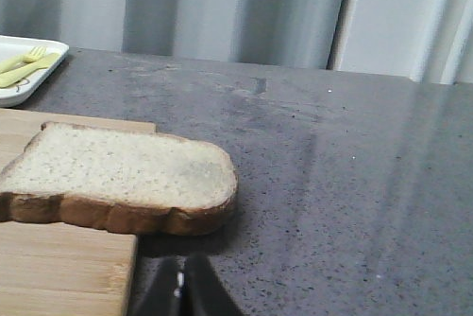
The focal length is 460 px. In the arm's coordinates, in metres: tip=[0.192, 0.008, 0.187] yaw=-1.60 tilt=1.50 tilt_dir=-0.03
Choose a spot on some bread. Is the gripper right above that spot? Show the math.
Bread: at (116, 177)
Where the gripper would land: below the image
Error right in the image ≈ -0.040 m
Error up in the image ≈ 0.154 m
Image right, in the arm's axes = (cos(yaw), sin(yaw)) = (cos(-1.60), sin(-1.60)) = (-0.029, -1.000)
Image up, in the arm's axes = (-sin(yaw), cos(yaw)) = (1.000, -0.029)
Move = error right × image right + error up × image up = -0.040 × (-0.029, -1.000) + 0.154 × (1.000, -0.029) = (0.155, 0.036) m
New position = tip + move = (0.192, 0.008) + (0.155, 0.036) = (0.347, 0.044) m
Distance to move = √(0.155² + 0.036²) = 0.159 m
Lined up (within 0.02 m)? 0.159 ≥ 0.02, so no
